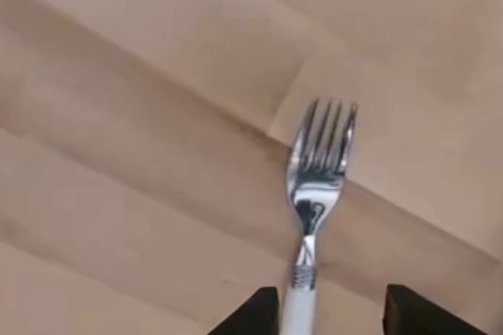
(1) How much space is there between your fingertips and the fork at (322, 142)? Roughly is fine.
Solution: 11 centimeters
